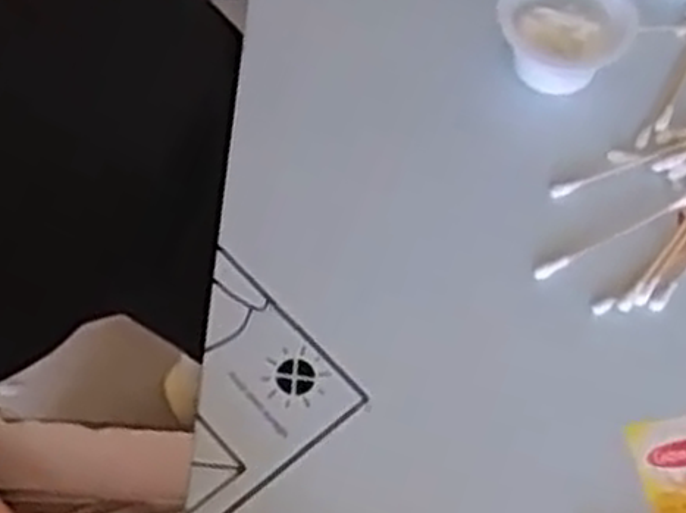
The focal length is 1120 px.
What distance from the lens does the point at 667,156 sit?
1.442ft

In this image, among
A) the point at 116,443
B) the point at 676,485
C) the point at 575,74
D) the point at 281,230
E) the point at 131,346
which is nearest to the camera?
the point at 676,485

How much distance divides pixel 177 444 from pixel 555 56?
0.390m

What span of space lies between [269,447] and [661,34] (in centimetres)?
24.4

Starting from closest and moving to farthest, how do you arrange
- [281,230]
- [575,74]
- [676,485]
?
[676,485]
[575,74]
[281,230]

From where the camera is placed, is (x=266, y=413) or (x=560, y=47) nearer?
(x=266, y=413)

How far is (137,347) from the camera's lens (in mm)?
849

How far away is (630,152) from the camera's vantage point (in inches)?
17.52

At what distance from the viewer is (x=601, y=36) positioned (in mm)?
449

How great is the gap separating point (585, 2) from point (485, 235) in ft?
0.356

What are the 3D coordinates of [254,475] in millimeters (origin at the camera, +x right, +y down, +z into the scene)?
(-30, 74, 378)

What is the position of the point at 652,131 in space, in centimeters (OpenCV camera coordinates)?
(12.3, -4.9, 44.8)

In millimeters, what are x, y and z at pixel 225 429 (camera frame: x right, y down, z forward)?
(-41, 60, 384)

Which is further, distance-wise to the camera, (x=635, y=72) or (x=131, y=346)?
(x=131, y=346)

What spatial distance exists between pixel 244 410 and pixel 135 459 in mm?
355

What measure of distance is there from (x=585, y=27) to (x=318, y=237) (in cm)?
15.5

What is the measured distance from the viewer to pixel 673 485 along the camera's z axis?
1.247 ft

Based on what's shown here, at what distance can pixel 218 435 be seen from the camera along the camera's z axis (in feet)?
1.256

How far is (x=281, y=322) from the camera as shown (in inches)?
16.05

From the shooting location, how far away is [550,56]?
0.454 m

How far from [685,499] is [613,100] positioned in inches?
7.05

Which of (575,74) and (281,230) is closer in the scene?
(575,74)

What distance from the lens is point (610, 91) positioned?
1.578 ft
